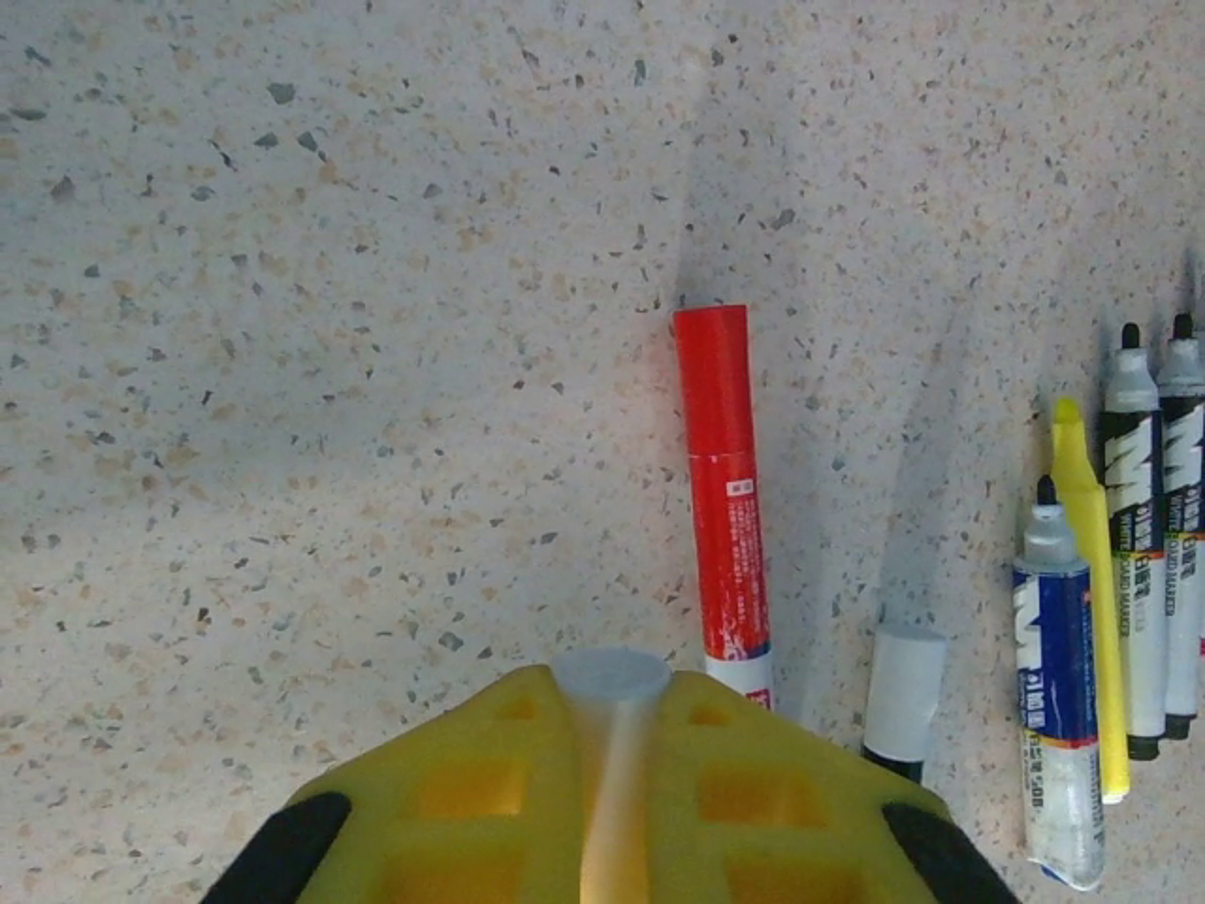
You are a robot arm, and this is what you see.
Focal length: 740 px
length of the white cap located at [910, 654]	3.3 cm
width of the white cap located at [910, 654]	1.7 cm
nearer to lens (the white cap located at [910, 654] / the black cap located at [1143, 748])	The white cap
